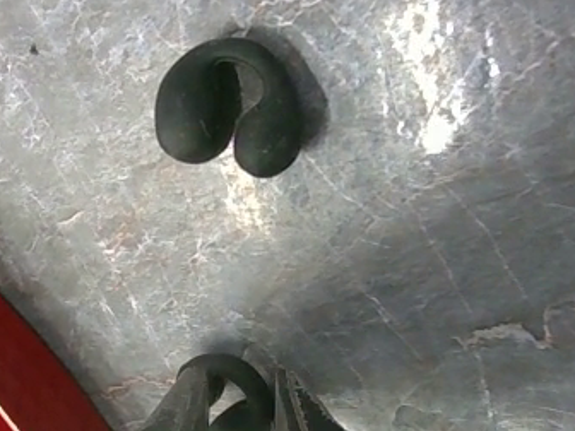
* **distance camera to the tiny black bean-shaped earbud seen at (199, 118):** 113 mm
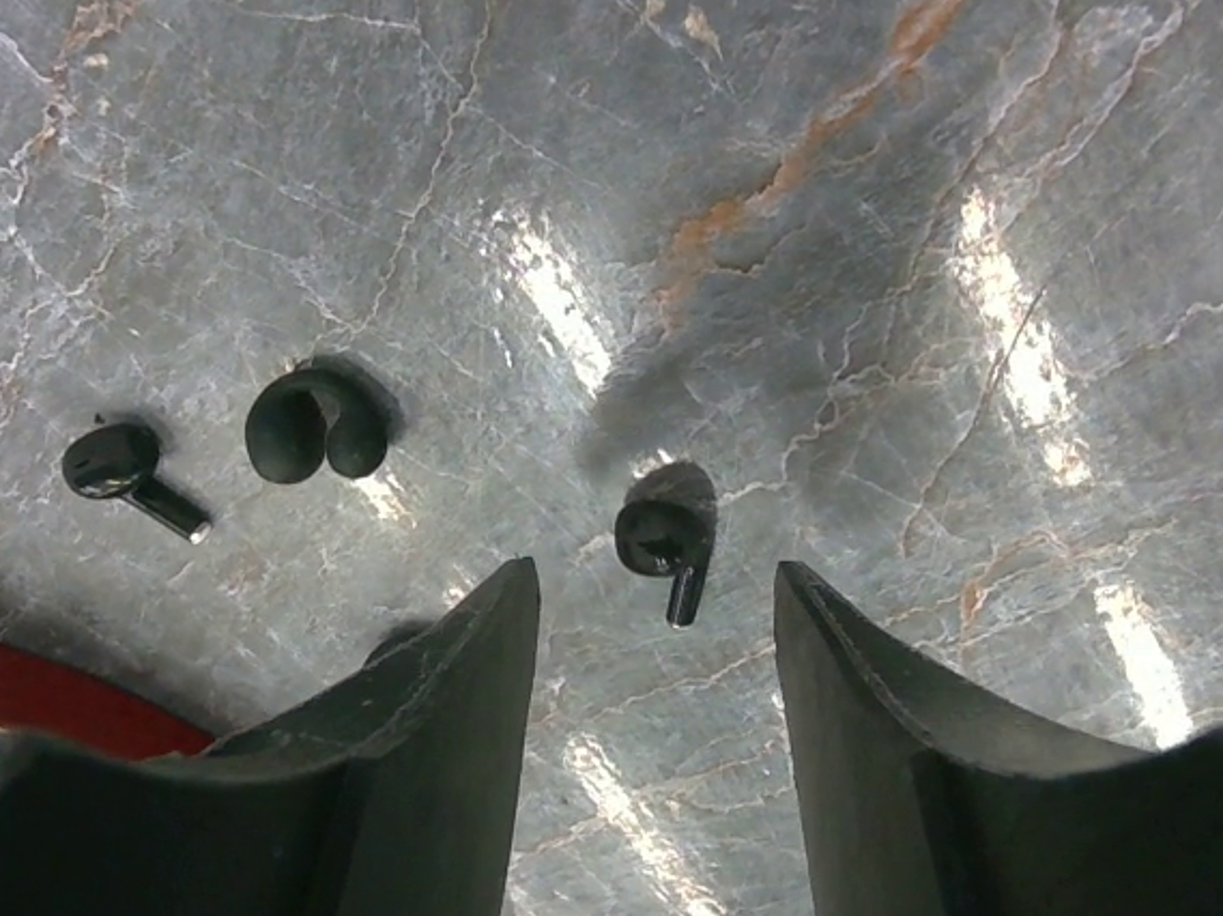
* **distance camera to the small black earbud seen at (291, 439):** 162 mm
